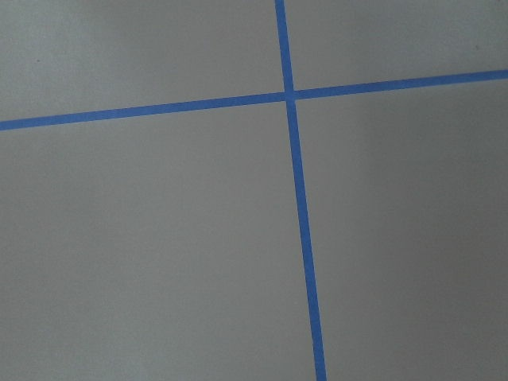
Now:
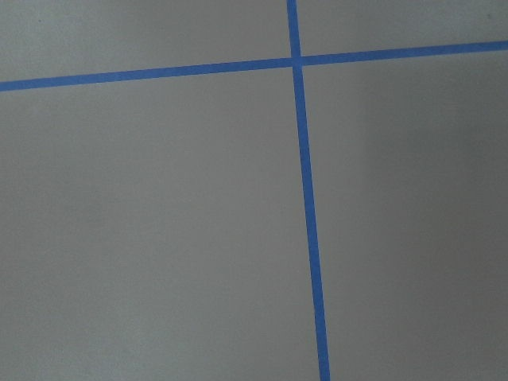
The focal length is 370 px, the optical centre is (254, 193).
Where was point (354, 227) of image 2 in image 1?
[350, 257]
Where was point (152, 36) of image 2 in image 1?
[148, 74]
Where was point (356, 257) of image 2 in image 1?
[353, 287]
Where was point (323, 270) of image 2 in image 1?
[321, 301]
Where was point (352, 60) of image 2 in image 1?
[344, 93]
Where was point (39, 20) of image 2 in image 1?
[38, 60]
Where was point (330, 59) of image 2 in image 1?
[322, 92]
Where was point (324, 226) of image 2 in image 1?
[321, 257]
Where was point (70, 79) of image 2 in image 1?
[69, 117]
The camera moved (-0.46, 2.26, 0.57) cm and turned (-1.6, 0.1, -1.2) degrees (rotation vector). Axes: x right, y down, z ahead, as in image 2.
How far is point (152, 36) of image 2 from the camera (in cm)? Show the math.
Match in image 1: (148, 74)
Lens distortion: small
Without the rotation = (148, 74) rotated by (1.6, -0.1, 1.2) degrees = (149, 60)
Shift in y = 60 - 36 = 24 px
Pixels from centre = 60 - 193 = -133 px
Depth = (focal length × move down - pixels from centre × move ahead) / shift = (370 × 2.26 - (-133) × 0.57) / 24 = (836.2 - (-75.81)) / 24 = 912.01 / 24 = 38.0 cm
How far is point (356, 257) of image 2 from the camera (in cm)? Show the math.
Match in image 1: (353, 287)
Lens distortion: small
Without the rotation = (353, 287) rotated by (1.6, -0.1, 1.2) degrees = (350, 278)
Shift in y = 278 - 257 = 21 px
Pixels from centre = 278 - 193 = 85 px
Depth = (focal length × move down - pixels from centre × move ahead) / shift = (370 × 2.26 - 85 × 0.57) / 21 = (836.2 - 48.45) / 21 = 787.75 / 21 = 37.5 cm
